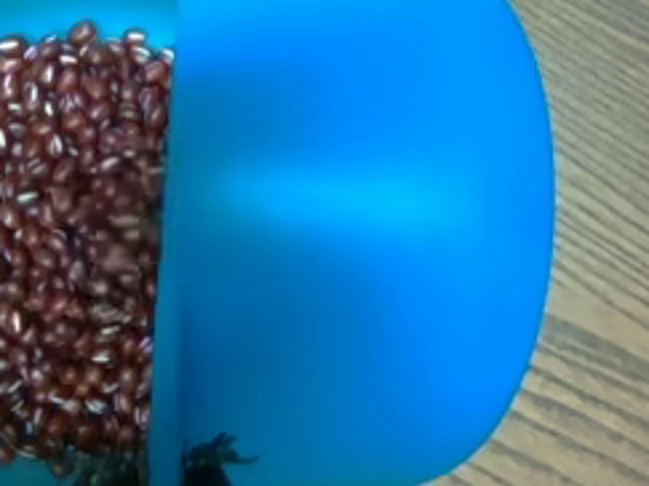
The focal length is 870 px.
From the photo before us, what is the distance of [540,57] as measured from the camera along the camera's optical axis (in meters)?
0.302

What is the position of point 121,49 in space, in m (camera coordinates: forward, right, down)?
(0.229, -0.055, -0.053)

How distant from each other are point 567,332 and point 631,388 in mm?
27

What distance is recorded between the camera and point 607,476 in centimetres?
30.2

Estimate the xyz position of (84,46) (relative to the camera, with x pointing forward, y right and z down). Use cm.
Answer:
(22.5, -6.5, -5.3)

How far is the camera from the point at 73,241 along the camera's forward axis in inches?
8.51

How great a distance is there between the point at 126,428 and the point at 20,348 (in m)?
0.036

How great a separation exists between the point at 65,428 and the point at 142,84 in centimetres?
9.4

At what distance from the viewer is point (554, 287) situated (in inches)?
11.82

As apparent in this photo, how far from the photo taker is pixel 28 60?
221 millimetres

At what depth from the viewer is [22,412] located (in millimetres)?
223

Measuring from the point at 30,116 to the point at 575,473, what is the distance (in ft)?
0.676

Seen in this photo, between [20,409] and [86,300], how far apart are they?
0.036m

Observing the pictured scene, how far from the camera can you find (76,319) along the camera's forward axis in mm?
218

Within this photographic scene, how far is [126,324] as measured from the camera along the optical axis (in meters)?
0.221

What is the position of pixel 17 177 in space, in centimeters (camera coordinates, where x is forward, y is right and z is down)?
(21.5, -8.0, -1.7)

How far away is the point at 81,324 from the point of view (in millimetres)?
219
